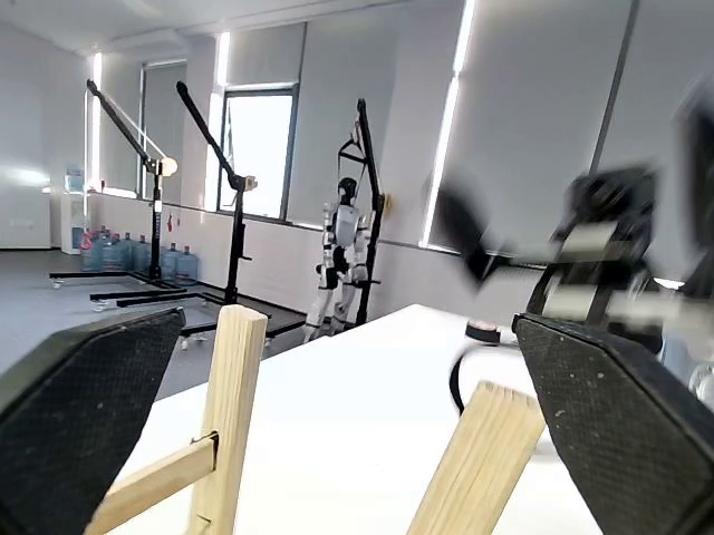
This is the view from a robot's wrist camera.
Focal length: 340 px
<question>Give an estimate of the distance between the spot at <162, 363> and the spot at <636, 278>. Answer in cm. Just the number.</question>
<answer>21.1</answer>
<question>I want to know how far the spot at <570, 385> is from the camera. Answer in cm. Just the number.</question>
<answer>7.3</answer>
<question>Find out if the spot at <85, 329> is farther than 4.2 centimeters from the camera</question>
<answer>Yes.</answer>
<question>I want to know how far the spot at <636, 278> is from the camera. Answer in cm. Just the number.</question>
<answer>17.2</answer>
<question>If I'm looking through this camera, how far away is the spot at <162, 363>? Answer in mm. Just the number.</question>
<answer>89</answer>
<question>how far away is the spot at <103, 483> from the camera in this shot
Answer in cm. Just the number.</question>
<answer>6.7</answer>
